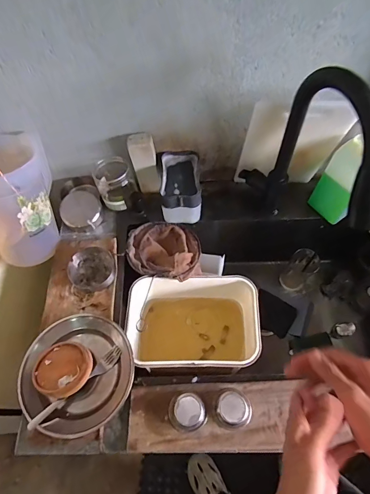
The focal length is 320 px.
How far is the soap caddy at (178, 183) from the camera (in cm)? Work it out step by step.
Endpoints: (181, 151), (180, 223)
Actual span ≈ 16.9 cm
Span in the image = √((181 − 180)² + (223 − 151)²) = 72 px
Depth = focal length × actual span ÷ span in the image = 320 × 16.9 ÷ 72 = 75.1 cm
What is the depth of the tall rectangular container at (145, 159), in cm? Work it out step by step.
Endpoints: (138, 133), (150, 193)
Actual span ≈ 14.3 cm
Span in the image = √((150 − 138)² + (193 − 133)²) = 61 px
Depth = focal length × actual span ÷ span in the image = 320 × 14.3 ÷ 61 = 75.0 cm
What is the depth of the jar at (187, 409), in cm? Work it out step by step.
Endpoints: (187, 392), (187, 431)
Actual span ≈ 6.8 cm
Span in the image = 431 − 392 = 39 px
Depth = focal length × actual span ÷ span in the image = 320 × 6.8 ÷ 39 = 55.8 cm
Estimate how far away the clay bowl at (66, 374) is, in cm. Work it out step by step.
Endpoints: (33, 371), (92, 371)
Actual span ≈ 10.9 cm
Span in the image = 92 − 33 = 59 px
Depth = focal length × actual span ÷ span in the image = 320 × 10.9 ÷ 59 = 59.1 cm
